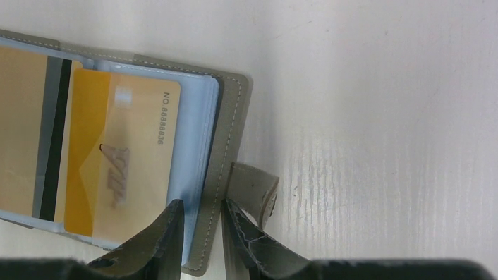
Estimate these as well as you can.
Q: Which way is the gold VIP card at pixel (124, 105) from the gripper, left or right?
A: left
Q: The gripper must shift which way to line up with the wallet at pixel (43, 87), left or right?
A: left
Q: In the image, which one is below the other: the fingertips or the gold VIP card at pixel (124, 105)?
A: the fingertips
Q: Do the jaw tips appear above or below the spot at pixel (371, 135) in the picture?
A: below
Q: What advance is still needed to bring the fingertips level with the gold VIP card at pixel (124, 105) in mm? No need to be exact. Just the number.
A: 35
